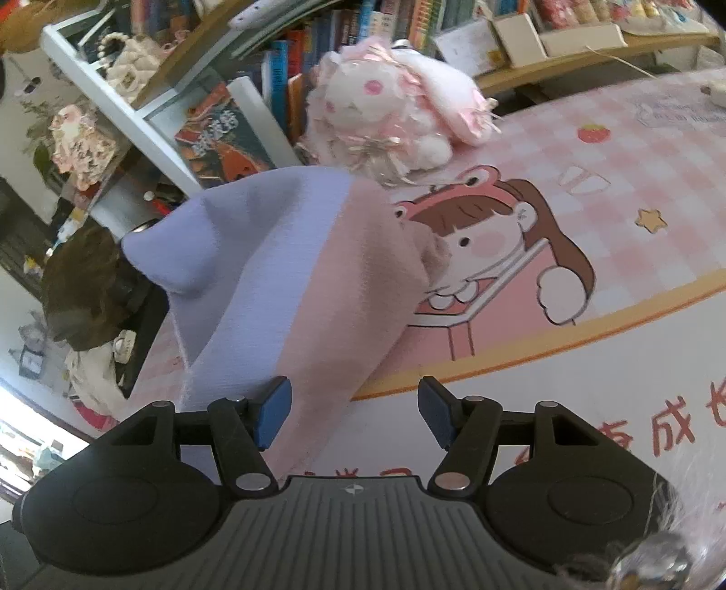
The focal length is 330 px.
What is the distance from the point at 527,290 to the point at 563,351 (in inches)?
2.09

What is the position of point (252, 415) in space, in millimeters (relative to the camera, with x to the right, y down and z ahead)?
(-29, 33, 92)

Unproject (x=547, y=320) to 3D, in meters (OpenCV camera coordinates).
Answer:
(0.120, 0.011, 0.181)

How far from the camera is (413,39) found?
14.11 inches

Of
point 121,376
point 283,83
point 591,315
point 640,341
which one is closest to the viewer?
point 640,341

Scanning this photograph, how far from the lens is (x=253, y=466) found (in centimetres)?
6.1

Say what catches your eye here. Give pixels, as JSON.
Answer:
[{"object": "pink worktop", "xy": [635, 149]}]

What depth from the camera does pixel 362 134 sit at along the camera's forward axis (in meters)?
0.348

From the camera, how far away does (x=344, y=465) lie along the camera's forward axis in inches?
8.03

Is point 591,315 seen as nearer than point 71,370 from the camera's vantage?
Yes

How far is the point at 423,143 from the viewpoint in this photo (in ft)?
1.090

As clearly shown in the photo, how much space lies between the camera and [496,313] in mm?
208

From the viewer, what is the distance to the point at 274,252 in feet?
0.512

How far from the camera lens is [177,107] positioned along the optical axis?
0.532m

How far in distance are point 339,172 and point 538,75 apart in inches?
13.57

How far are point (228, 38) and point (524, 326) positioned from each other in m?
0.594

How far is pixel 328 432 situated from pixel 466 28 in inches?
19.22

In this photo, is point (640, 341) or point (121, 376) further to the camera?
point (121, 376)
